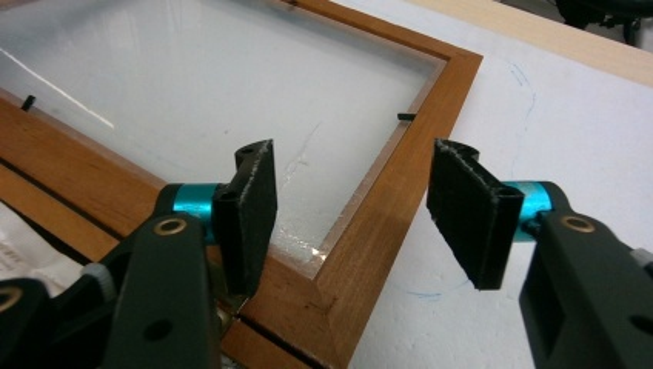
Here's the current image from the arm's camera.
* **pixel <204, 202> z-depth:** 0.080 m
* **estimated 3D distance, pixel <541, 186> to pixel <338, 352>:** 0.064 m
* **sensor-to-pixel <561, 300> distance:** 0.058 m
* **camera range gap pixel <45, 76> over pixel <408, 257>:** 0.046 m
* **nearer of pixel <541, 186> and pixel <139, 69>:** Pixel <541, 186>
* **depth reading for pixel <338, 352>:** 0.082 m
